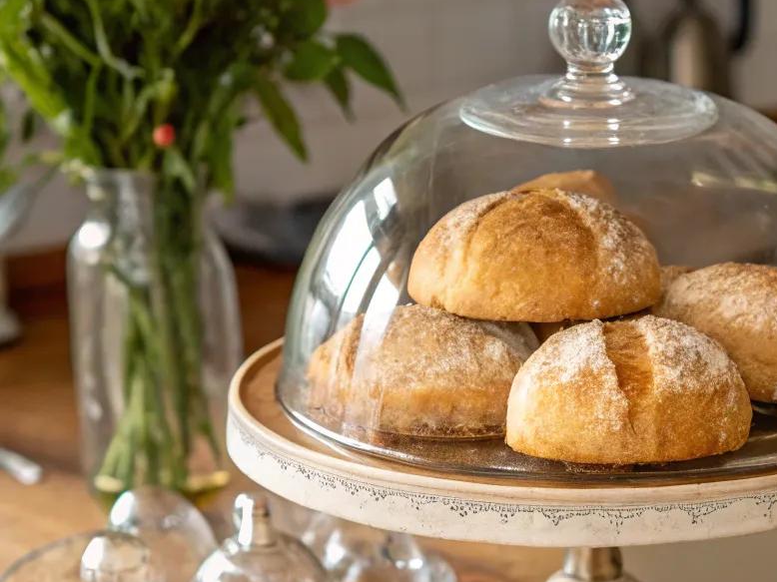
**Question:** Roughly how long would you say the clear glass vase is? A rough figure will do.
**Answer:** 18 cm.

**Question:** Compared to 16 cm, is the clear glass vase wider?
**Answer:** No.

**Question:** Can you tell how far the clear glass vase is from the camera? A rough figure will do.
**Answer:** 166 cm.

